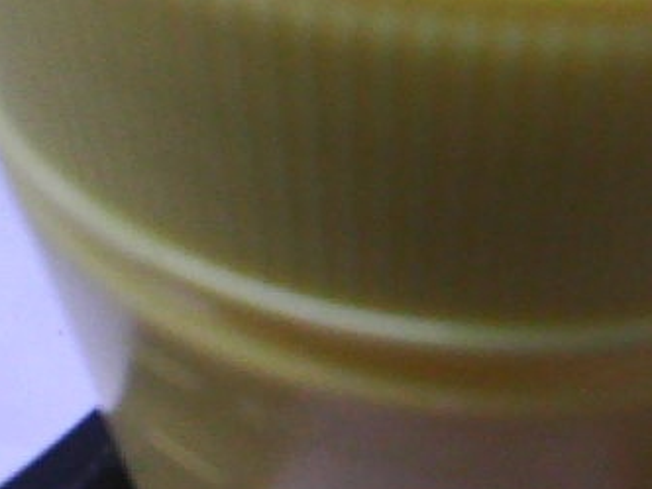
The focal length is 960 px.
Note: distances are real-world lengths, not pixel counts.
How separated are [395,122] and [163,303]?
0.025 meters

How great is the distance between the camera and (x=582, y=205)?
0.267 feet

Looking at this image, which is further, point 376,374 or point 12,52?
point 12,52

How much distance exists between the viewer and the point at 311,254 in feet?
0.249

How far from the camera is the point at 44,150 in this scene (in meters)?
0.105

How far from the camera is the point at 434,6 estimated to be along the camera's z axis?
76 mm

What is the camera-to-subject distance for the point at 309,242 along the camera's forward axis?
0.076 meters

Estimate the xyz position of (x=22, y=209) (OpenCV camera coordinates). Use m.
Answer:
(-0.070, -0.009, 0.235)

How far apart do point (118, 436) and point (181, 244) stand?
0.098 feet

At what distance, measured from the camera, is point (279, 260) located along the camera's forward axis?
77 mm

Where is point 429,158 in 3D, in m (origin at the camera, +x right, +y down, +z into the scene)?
(0.008, -0.007, 0.074)

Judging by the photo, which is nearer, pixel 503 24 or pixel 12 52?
pixel 503 24

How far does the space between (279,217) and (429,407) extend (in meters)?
0.020

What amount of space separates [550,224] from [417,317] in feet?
0.049

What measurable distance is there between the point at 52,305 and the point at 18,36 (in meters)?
0.121

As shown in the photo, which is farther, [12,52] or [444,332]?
[12,52]

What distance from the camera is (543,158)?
0.078 m

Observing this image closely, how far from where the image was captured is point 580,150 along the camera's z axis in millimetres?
81

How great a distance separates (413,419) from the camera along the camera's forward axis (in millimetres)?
67

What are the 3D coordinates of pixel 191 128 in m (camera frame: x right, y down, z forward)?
(-0.011, -0.010, 0.082)

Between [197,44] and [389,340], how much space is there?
30 mm
